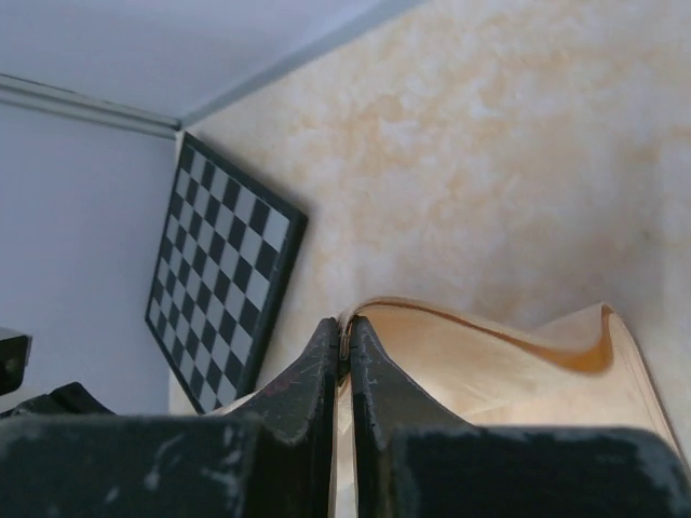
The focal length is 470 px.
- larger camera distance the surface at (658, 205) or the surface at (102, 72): The surface at (102, 72).
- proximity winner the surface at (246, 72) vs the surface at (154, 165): The surface at (246, 72).
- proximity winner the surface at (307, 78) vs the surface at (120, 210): The surface at (307, 78).
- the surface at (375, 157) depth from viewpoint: 0.420 m.
